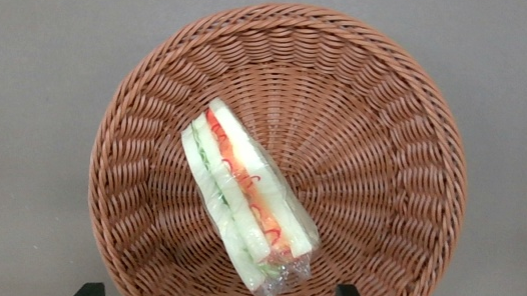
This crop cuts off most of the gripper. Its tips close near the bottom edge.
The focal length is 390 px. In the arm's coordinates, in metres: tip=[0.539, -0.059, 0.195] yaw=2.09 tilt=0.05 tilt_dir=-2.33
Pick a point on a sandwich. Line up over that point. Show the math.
Sandwich: at (247, 203)
Where the gripper would land: (234, 234)
Offset right in the image: about 0.009 m
Offset up in the image: about 0.018 m
Image right, in the arm's axes = (cos(yaw), sin(yaw)) = (cos(2.09), sin(2.09)) = (-0.496, 0.868)
Image up, in the arm's axes = (-sin(yaw), cos(yaw)) = (-0.868, -0.496)
Move = offset right * image right + offset up * image up = 0.009 * (-0.496, 0.868) + 0.018 * (-0.868, -0.496) = (-0.020, -0.001) m
Goal = tip + move = (0.539, -0.059) + (-0.020, -0.001) = (0.519, -0.060) m
Length of the move = sqrt((-0.020)^2 + (-0.001)^2) = 0.02002 m
Lined up to begin with (within 0.02 m)? 0.02002 >= 0.02, so no
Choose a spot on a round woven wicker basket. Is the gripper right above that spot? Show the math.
Round woven wicker basket: at (370, 101)
Where the gripper would land: (234, 234)
Offset right in the image: about 0.111 m
Offset up in the image: about 0.085 m
Image right, in the arm's axes = (cos(yaw), sin(yaw)) = (cos(2.09), sin(2.09)) = (-0.496, 0.868)
Image up, in the arm's axes = (-sin(yaw), cos(yaw)) = (-0.868, -0.496)
Move = offset right * image right + offset up * image up = 0.111 * (-0.496, 0.868) + 0.085 * (-0.868, -0.496) = (-0.129, 0.054) m
Goal = tip + move = (0.539, -0.059) + (-0.129, 0.054) = (0.410, -0.005) m
Length of the move = sqrt((-0.129)^2 + 0.054^2) = 0.140 m
Lined up (within 0.02 m)? 0.140 >= 0.02, so no
